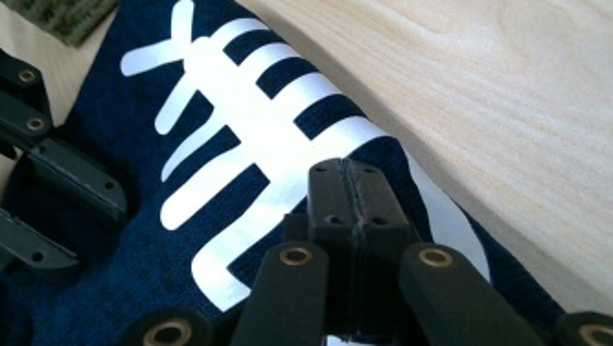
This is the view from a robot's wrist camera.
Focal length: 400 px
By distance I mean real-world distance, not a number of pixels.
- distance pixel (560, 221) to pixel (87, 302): 0.142 metres
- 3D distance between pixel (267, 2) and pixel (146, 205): 0.113 metres
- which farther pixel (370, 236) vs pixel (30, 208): Pixel (30, 208)
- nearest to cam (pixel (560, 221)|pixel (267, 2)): Pixel (560, 221)
